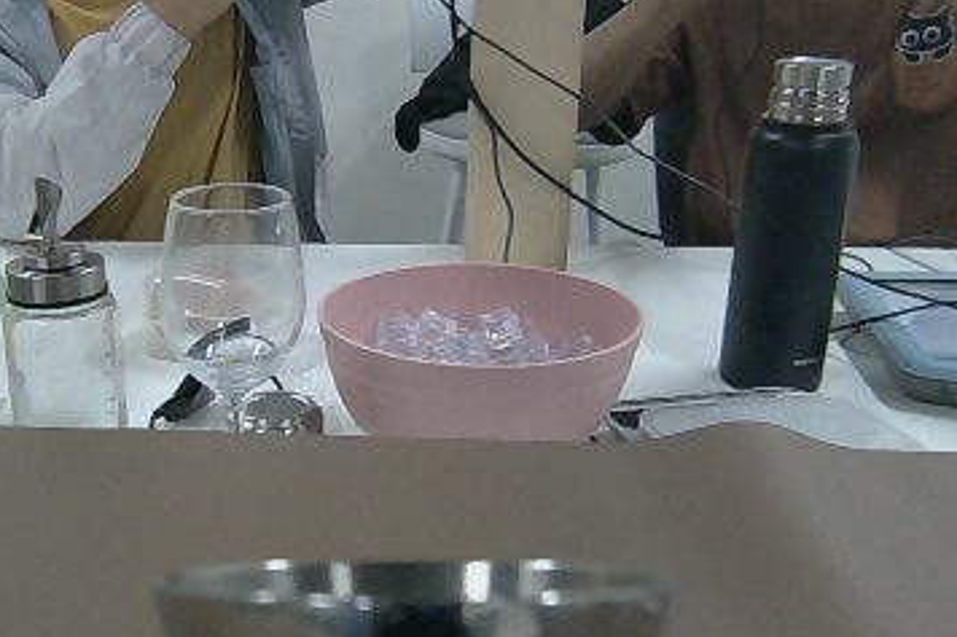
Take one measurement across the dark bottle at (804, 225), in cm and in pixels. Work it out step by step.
Real size ≈ 6.6 cm
Edge pixels: (739, 215), (842, 231)
Size in pixels = √((842 - 739)² + (231 - 215)²) = 104 px
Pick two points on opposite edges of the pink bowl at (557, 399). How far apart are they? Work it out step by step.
Real size ≈ 17.2 cm
Edge pixels: (326, 352), (633, 352)
Size in pixels = 633 - 326 = 307 px
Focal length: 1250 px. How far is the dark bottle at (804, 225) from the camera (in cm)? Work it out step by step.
Distance = focal length · real size / size in pixels = 1250 · 6.6 / 104 = 79.3 cm
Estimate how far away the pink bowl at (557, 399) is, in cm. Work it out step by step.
Distance = focal length · real size / size in pixels = 1250 · 17.2 / 307 = 70.0 cm
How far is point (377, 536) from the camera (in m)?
0.486
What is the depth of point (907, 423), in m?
0.825
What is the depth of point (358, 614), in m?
0.143
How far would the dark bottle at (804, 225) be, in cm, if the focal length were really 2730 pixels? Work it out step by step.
Distance = focal length · real size / size in pixels = 2730 · 6.6 / 104 = 173.2 cm
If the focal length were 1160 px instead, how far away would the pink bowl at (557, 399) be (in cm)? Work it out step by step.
Distance = focal length · real size / size in pixels = 1160 · 17.2 / 307 = 65.0 cm
